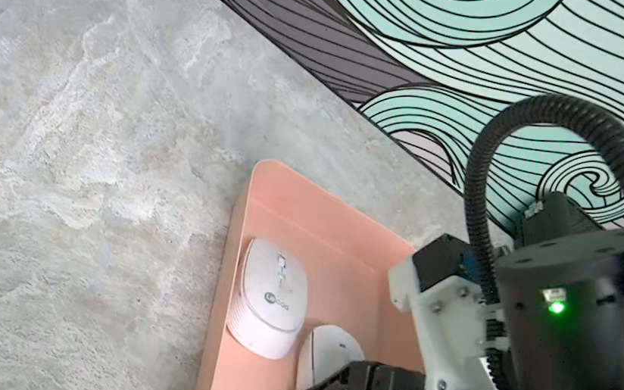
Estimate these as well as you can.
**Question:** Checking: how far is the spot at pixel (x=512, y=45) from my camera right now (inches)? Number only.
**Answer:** 25.2

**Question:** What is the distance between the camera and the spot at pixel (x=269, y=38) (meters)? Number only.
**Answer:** 0.652

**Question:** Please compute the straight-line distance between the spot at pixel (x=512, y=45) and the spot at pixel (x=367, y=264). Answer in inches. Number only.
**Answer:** 11.5

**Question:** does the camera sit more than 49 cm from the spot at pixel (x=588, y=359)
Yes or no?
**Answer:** no

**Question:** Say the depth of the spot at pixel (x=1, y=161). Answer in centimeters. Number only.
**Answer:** 31.6

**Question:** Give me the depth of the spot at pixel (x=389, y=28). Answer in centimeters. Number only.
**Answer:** 63.9

